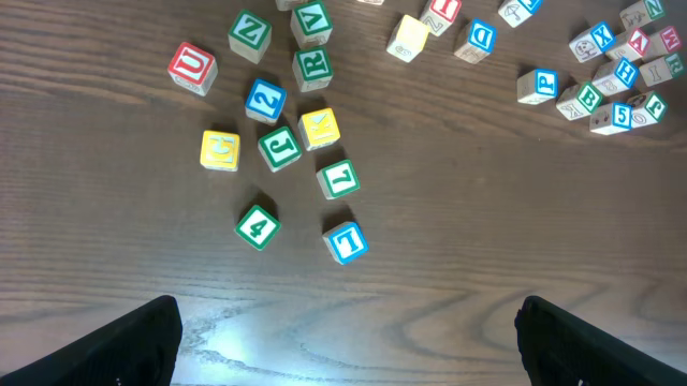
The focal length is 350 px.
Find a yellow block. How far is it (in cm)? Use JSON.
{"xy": [220, 148], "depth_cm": 30.2}
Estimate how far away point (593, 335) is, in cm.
7.0
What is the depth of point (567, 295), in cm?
42.1
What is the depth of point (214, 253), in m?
0.33
